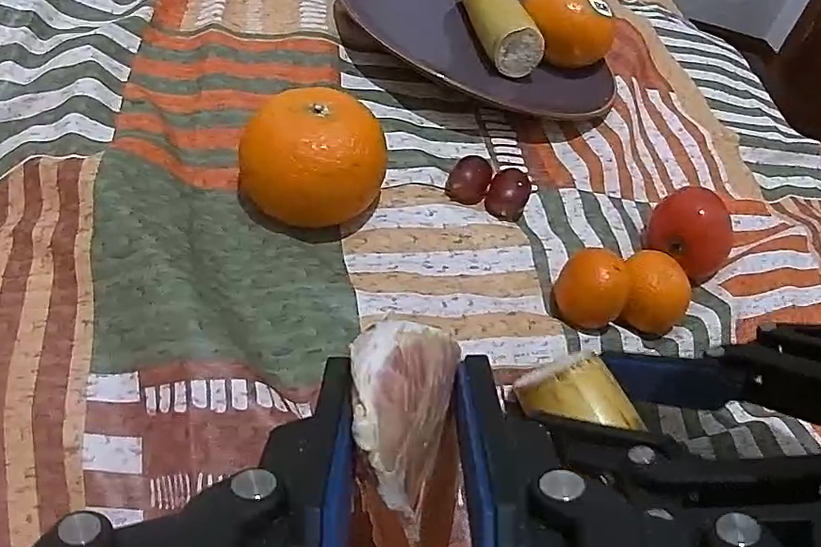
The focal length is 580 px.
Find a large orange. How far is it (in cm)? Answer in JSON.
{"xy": [313, 153], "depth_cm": 22.2}
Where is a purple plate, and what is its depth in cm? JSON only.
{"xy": [402, 0], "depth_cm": 37.2}
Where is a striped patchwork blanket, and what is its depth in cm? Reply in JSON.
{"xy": [20, 306], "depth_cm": 18.0}
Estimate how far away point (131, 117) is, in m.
0.249
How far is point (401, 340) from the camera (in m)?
0.108
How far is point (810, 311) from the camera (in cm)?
29.0
